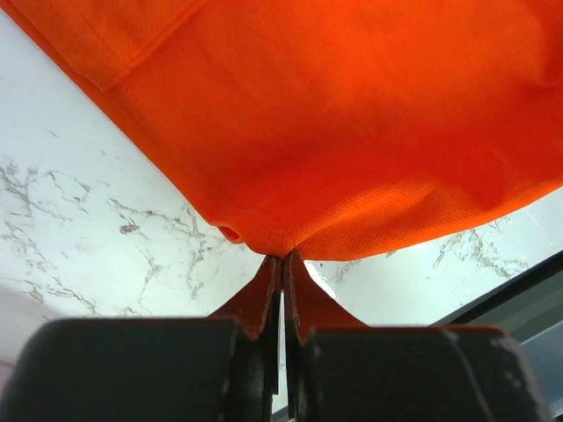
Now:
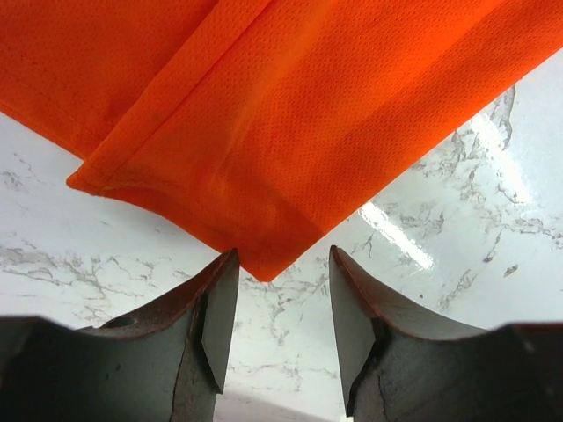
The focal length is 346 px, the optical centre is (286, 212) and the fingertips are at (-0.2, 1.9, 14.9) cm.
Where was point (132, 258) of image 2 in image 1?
[71, 176]
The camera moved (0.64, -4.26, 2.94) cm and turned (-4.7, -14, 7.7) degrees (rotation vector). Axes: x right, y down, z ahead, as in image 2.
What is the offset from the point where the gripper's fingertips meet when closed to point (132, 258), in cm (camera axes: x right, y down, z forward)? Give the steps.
Same point in image 1: (71, 176)
Lens distortion: small
Corrected for the turn = (71, 176) rotated by (4.7, 14, -7.7) degrees = (169, 174)
Parallax in y = 174 − 258 = -84 px
Pixels from centre = 174 − 212 = -38 px
Depth = (focal length × move down − pixels from centre × move ahead) ÷ parallax = (346 × (-4.26) − (-38) × 2.94) ÷ (-84) = (-1473.96 − (-111.72)) ÷ (-84) = -1362.24 ÷ (-84) = 16.2 cm
Right of the camera = (x − centre x) × depth ÷ focal length = (132 − 286) × 16.2 ÷ 346 = -7.2 cm
Down from the camera = (y − centre y) × depth ÷ focal length = (258 − 212) × 16.2 ÷ 346 = 2.2 cm
Offset = (right, down, depth) − fingertips = (-7.2, 2.2, 16.2) − (-0.2, 1.9, 14.9) = (-7.0, 0.3, 1.3) cm
Between the fingers? no
